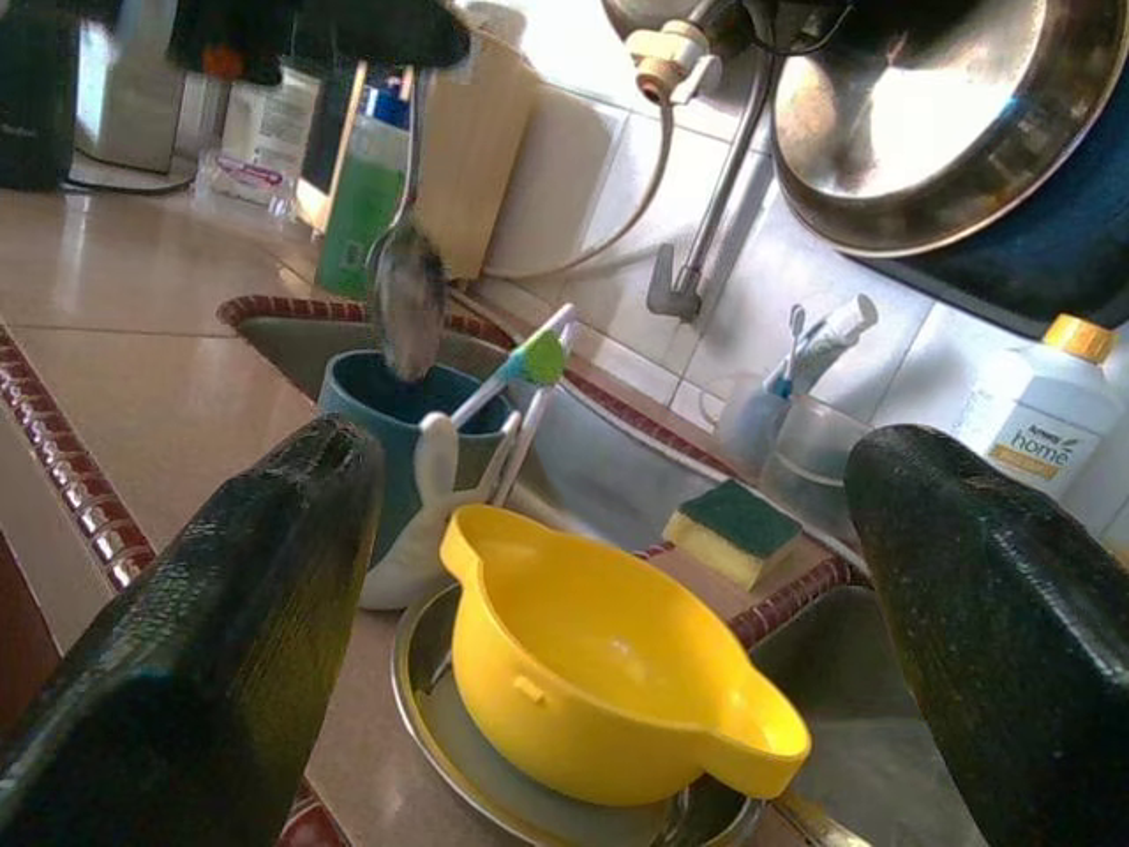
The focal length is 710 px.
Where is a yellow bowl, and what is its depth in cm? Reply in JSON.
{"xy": [597, 671], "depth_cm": 27.4}
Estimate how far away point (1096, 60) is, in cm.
46.3
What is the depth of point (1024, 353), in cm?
50.1
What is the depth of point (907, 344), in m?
0.614
